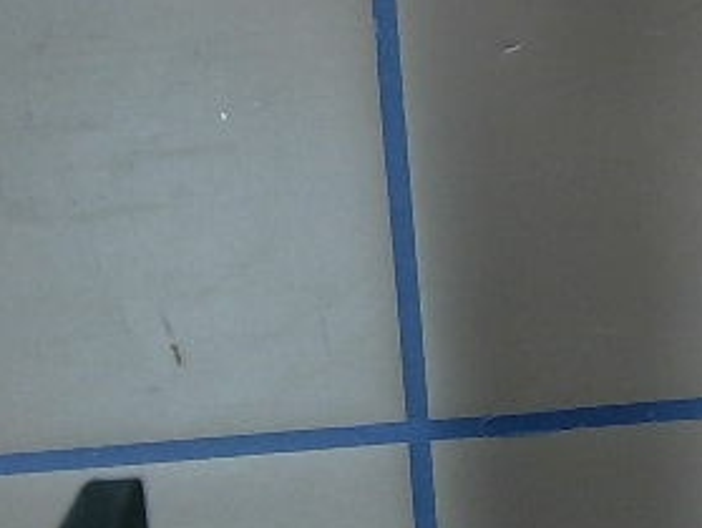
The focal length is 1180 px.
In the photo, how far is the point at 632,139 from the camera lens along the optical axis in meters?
0.484

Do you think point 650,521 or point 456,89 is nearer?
point 456,89

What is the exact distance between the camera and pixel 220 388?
1.708 ft

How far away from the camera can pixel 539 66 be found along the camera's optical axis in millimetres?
478

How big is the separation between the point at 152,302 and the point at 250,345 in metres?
0.046

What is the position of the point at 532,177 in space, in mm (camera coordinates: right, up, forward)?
(76, 36, 490)

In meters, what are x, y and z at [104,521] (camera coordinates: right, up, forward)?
(-0.027, -0.029, 0.134)

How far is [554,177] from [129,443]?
0.220 meters

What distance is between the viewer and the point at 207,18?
0.479m

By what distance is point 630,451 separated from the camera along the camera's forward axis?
1.703ft

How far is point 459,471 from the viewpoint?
0.525 m

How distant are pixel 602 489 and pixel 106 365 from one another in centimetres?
22.5

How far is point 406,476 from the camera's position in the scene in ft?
1.730

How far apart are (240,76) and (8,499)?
0.714 ft

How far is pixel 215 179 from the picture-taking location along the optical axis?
0.497 m

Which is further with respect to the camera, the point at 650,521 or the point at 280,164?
the point at 650,521

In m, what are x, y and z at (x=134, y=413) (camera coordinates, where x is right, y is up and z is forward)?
(-0.095, -0.065, 0.526)

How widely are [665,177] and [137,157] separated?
0.221 metres

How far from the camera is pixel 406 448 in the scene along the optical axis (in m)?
0.524

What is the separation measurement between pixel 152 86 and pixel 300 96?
61 mm
